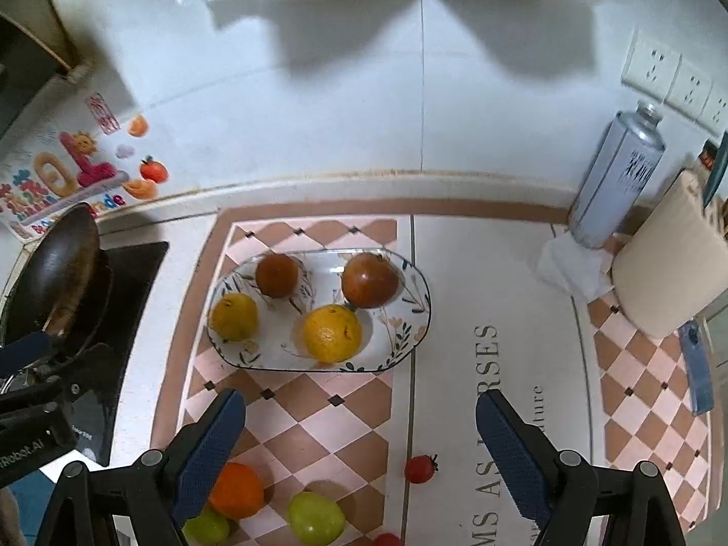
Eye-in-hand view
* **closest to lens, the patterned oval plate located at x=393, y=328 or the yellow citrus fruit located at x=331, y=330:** the yellow citrus fruit
